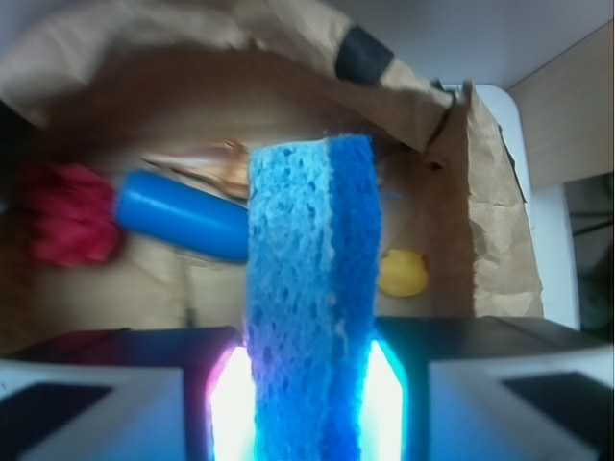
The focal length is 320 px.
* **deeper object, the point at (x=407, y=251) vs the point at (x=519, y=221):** point at (x=407, y=251)
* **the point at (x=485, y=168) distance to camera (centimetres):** 9.1
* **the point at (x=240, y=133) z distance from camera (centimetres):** 18.3
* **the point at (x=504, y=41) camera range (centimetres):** 15.5
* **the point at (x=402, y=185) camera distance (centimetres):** 19.7
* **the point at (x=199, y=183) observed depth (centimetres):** 18.0
